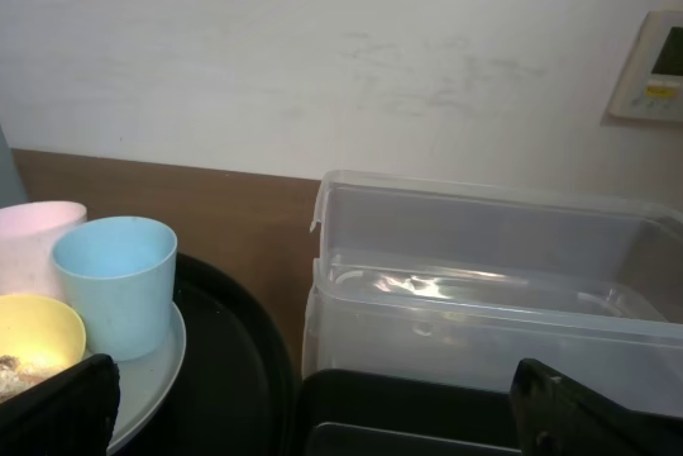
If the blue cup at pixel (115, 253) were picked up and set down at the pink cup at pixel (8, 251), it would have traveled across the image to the left.
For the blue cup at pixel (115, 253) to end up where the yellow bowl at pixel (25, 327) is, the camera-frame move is 1.9 inches to the left, 1.9 inches down and 1.0 inches back.
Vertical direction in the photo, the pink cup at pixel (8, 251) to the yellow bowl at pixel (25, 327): down.
